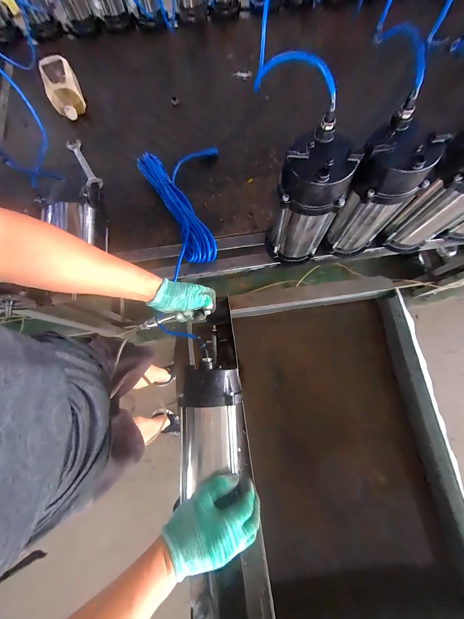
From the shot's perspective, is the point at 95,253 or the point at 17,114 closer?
the point at 95,253

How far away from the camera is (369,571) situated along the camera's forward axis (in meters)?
0.56

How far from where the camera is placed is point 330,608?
1.724 ft

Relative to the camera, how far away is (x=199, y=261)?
55.3 centimetres

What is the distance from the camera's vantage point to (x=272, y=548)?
688 mm

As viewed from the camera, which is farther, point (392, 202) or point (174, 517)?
point (392, 202)

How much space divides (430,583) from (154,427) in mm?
941

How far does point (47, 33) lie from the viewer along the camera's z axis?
30.33 inches

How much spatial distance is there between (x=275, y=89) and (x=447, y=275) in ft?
3.81

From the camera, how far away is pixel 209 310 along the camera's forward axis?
0.49 metres

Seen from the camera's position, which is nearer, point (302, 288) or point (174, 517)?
point (174, 517)

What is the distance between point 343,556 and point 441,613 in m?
0.21

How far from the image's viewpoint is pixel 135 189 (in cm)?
68.3

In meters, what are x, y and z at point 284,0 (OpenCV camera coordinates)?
(0.196, -1.155, 0.814)

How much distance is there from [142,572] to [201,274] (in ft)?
1.73

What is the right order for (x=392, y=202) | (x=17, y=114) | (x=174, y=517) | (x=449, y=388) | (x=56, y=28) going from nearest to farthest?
1. (x=174, y=517)
2. (x=392, y=202)
3. (x=17, y=114)
4. (x=56, y=28)
5. (x=449, y=388)

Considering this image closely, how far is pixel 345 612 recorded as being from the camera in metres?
0.51

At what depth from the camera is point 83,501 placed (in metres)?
0.42

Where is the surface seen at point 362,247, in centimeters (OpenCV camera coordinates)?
(33.1, -15.8, 55.3)

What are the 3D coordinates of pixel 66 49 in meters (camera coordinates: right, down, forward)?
(-0.621, -0.974, 0.817)

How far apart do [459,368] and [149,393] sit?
1.74 meters

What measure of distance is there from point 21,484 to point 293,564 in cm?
79.5

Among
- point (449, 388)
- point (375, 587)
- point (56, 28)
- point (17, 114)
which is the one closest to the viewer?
point (375, 587)
